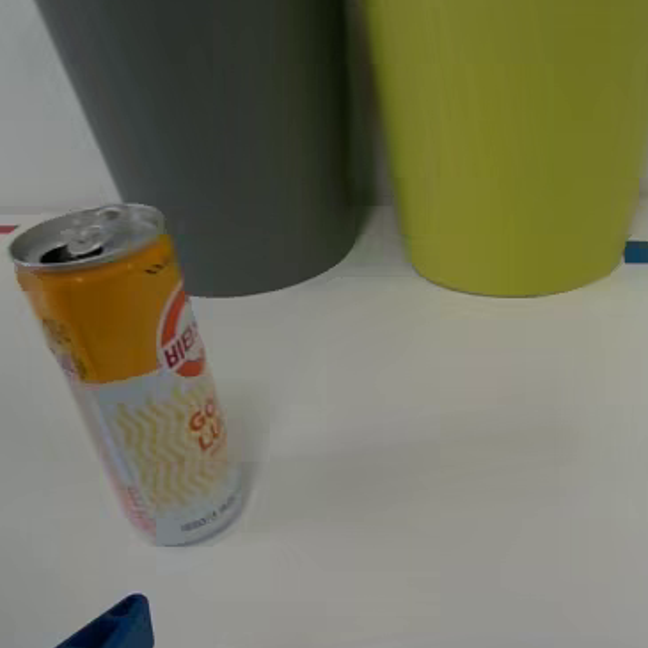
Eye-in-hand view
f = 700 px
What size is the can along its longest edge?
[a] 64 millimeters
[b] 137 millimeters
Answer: b
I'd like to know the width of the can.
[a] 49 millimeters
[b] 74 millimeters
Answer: a
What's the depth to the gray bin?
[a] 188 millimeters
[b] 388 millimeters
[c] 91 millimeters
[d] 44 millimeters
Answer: b
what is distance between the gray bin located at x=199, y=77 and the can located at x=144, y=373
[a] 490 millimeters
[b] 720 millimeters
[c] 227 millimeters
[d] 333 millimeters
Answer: c
